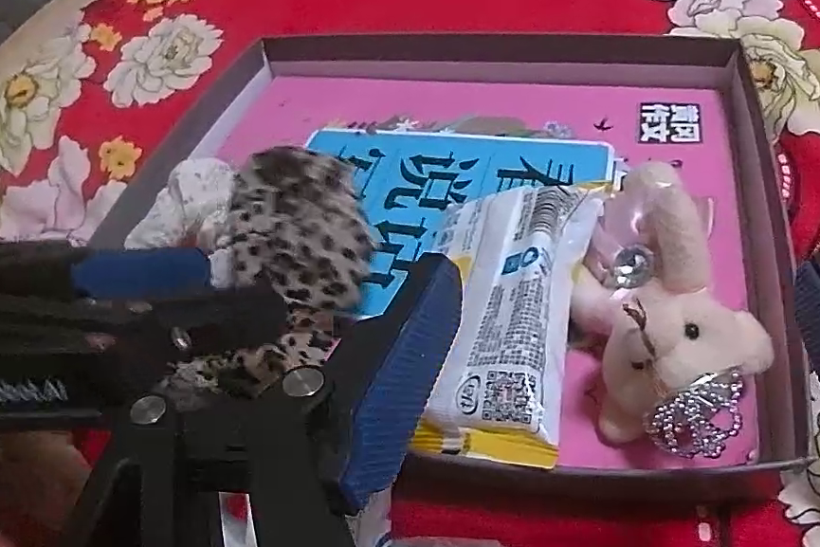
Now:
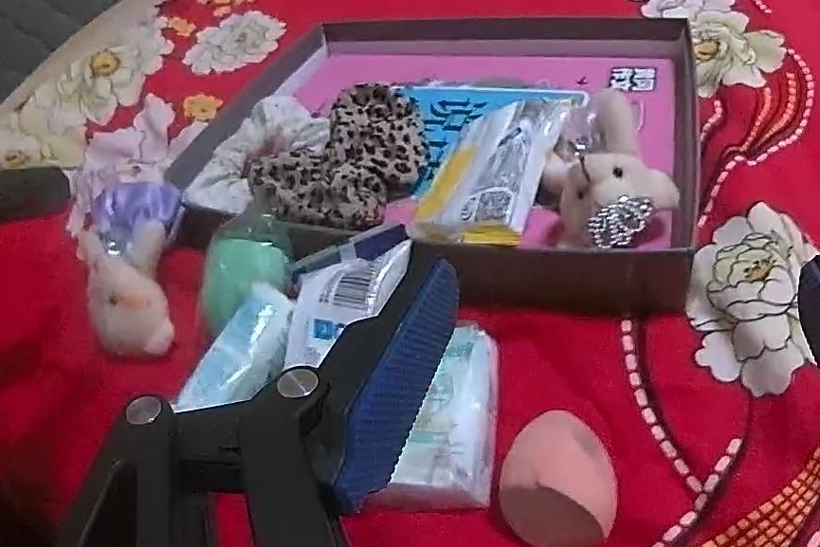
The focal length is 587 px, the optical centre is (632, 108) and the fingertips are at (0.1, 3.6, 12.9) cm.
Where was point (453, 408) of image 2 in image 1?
out of view
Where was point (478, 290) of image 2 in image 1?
[498, 490]
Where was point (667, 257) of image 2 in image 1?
[768, 469]
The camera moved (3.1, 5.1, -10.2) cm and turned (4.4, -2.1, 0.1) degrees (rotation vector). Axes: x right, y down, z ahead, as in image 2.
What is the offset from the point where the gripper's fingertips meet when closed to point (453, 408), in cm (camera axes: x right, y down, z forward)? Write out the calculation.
Same point in image 1: out of view, so can't triangulate
Depth ≈ 19.0 cm
Right of the camera ≈ -6.6 cm
Down from the camera ≈ 11.1 cm
Offset = (right, down, depth) - fingertips = (-6.6, 11.1, 19.0) - (0.1, 3.6, 12.9) = (-6.7, 7.5, 6.1) cm
Between the fingers? no
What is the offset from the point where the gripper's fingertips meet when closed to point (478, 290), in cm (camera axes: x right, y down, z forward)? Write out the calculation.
Same point in image 1: (498, 490)
Lens distortion: too large to triangulate
Depth ≈ 24.5 cm
Right of the camera ≈ -6.8 cm
Down from the camera ≈ 8.0 cm
Offset = (right, down, depth) - fingertips = (-6.8, 8.0, 24.5) - (0.1, 3.6, 12.9) = (-6.9, 4.4, 11.6) cm
Between the fingers? no
